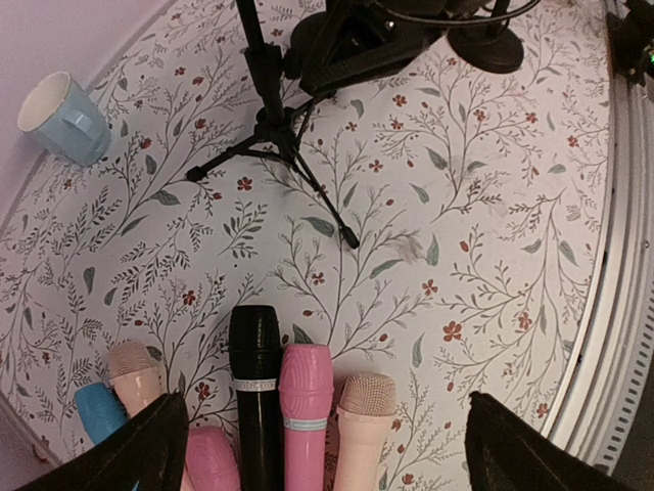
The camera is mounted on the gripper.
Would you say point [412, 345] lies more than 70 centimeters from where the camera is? No.
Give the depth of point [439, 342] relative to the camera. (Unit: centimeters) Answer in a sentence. The depth is 30 centimeters.
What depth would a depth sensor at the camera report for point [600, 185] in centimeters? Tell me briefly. Maybe 33 centimeters.
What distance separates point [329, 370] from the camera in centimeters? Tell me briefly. 27 centimeters or so.
